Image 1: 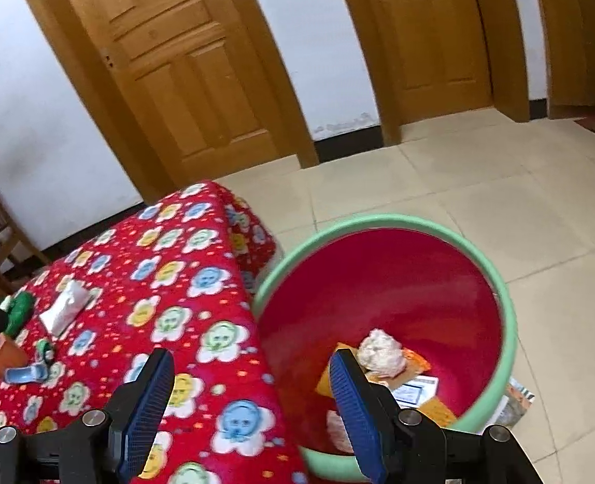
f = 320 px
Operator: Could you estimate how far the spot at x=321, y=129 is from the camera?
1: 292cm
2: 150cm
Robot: 2
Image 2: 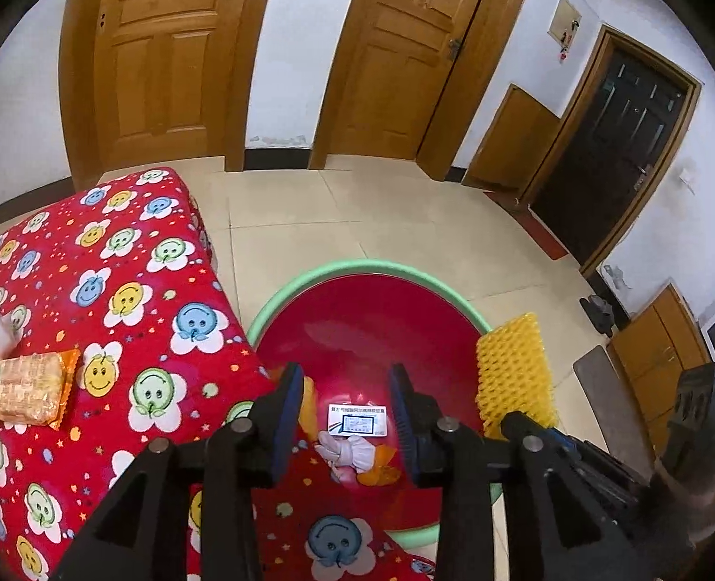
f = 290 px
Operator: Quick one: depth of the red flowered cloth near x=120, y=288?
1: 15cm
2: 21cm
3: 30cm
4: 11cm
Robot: 1
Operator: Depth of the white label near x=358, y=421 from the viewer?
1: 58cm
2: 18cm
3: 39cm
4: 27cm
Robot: 3
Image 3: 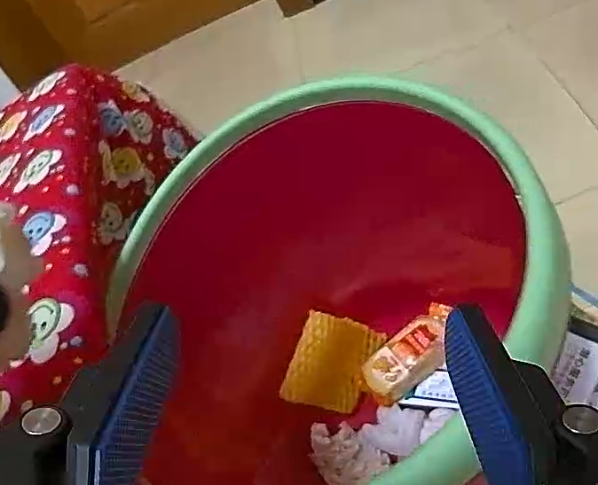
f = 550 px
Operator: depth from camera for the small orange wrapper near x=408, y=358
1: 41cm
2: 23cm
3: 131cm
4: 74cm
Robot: 1
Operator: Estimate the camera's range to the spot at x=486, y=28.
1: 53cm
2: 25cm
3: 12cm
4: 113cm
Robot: 4
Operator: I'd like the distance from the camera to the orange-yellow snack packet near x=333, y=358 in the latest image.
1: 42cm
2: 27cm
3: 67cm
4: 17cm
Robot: 1
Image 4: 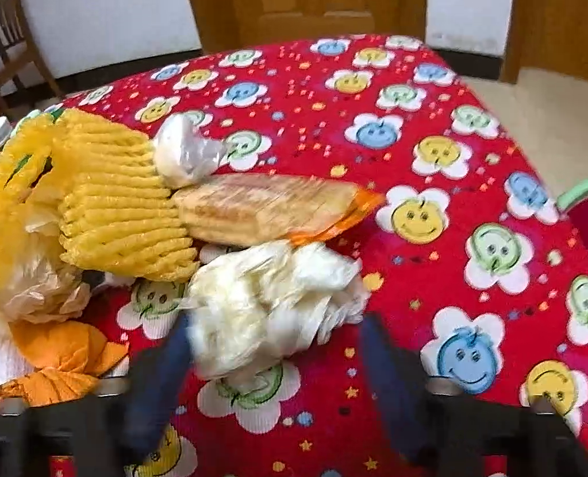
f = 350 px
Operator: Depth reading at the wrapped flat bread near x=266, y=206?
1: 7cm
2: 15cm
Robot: 2
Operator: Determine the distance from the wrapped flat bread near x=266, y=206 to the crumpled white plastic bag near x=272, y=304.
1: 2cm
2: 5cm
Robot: 2
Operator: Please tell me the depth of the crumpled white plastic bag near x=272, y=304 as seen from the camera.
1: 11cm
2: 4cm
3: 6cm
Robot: 1
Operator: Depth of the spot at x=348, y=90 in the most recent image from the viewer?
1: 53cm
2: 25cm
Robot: 2
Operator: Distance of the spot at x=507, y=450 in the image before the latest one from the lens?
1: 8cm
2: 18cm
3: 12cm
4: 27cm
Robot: 1
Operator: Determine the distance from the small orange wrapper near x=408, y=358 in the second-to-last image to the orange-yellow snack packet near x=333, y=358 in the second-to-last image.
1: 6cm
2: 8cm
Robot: 1
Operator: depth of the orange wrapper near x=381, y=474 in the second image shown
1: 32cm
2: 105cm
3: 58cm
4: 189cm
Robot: 1
